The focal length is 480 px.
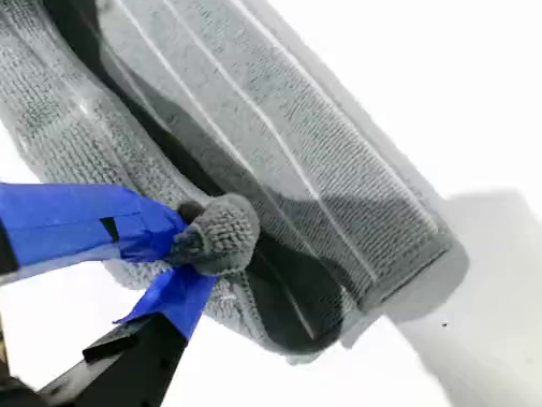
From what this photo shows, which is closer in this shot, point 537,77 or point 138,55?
point 537,77

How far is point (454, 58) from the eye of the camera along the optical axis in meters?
0.140

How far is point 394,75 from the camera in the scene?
0.155 metres

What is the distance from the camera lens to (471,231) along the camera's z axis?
5.93 inches

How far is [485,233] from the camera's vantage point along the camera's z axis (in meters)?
0.148

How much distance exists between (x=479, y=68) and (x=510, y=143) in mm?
22

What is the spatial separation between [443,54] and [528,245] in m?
0.059

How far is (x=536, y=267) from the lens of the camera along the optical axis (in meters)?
0.140

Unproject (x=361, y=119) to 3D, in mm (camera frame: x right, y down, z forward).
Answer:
(31, -29, 167)

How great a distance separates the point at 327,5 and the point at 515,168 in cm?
8.1

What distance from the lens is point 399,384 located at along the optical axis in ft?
0.609

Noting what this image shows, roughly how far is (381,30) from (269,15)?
46 millimetres

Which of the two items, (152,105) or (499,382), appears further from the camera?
(152,105)

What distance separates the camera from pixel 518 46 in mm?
127

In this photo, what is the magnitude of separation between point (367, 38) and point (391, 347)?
111 mm

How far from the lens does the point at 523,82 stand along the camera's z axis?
12.9 cm

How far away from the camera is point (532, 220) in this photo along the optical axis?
5.40 inches

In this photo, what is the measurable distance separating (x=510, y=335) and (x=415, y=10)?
0.101 meters

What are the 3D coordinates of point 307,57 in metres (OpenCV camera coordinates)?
(0.013, -0.052, 0.174)

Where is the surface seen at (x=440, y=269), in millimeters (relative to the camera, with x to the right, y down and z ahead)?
(55, 21, 160)

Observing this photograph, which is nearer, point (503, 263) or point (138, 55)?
point (503, 263)
